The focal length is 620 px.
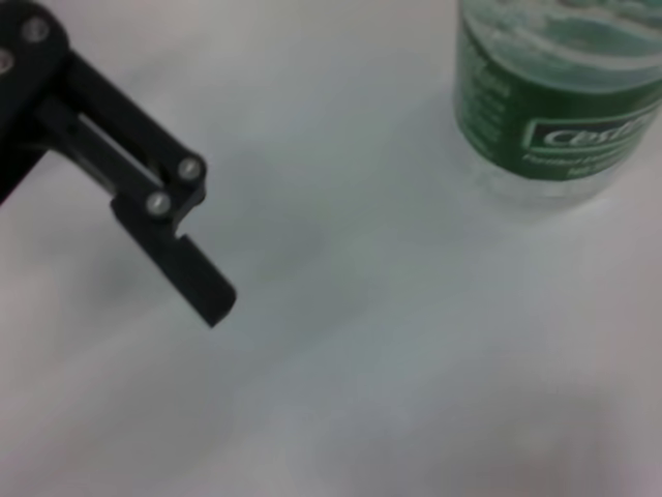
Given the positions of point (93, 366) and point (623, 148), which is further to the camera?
point (93, 366)

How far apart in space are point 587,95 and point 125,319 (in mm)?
166

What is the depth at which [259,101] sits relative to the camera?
240mm

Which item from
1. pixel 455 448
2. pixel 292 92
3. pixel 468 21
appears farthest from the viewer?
pixel 292 92

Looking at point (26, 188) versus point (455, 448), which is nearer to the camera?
point (455, 448)

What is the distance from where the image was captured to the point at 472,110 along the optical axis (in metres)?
0.18

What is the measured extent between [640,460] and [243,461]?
12.1cm

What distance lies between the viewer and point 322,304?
0.21m

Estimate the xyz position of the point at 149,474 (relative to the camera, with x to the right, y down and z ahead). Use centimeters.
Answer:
(-6.2, 7.4, 20.7)

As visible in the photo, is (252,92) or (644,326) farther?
(252,92)

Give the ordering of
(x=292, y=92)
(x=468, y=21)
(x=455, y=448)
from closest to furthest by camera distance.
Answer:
(x=468, y=21), (x=455, y=448), (x=292, y=92)

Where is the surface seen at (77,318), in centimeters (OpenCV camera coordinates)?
(-9.4, 2.5, 22.7)

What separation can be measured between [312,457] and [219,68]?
0.15 m

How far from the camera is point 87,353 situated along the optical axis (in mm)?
223

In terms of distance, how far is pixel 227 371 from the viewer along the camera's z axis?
21.3 centimetres

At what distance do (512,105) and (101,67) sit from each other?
0.575ft

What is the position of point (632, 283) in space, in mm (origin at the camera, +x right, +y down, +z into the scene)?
(94, 11, 201)

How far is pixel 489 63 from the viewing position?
150 millimetres

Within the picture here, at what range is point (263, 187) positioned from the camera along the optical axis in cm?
23.0

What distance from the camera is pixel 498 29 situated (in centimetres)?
14.0

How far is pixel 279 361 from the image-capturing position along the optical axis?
21.1cm

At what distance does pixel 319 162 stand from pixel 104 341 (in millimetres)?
99

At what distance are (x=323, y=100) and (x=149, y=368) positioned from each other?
4.54 inches
